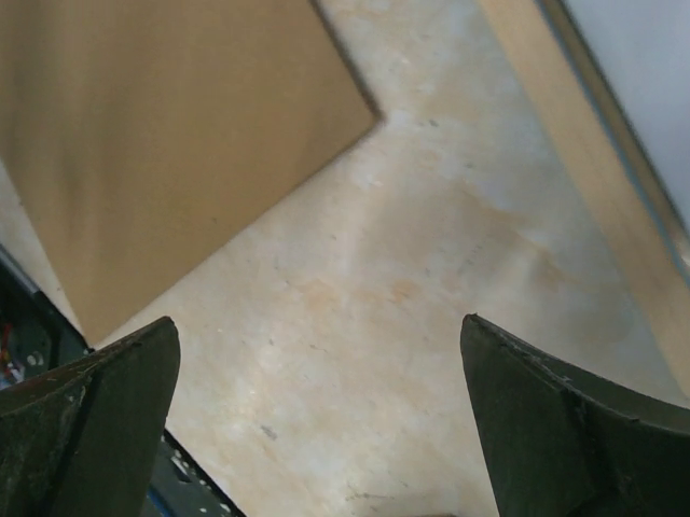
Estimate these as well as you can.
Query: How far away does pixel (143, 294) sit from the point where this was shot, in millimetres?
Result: Looking through the camera, pixel (143, 294) is about 312 millimetres away.
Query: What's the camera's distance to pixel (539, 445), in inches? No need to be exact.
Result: The distance between the lens and pixel (539, 445) is 4 inches.
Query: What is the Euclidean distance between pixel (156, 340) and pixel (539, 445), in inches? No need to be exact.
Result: Pixel (156, 340) and pixel (539, 445) are 4 inches apart.
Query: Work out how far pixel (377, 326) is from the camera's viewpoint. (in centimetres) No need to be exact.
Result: Measured from the camera, pixel (377, 326) is 22 centimetres away.
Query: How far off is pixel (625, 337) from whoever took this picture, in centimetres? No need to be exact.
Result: Pixel (625, 337) appears at a camera distance of 16 centimetres.
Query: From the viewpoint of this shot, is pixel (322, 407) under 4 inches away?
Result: nope
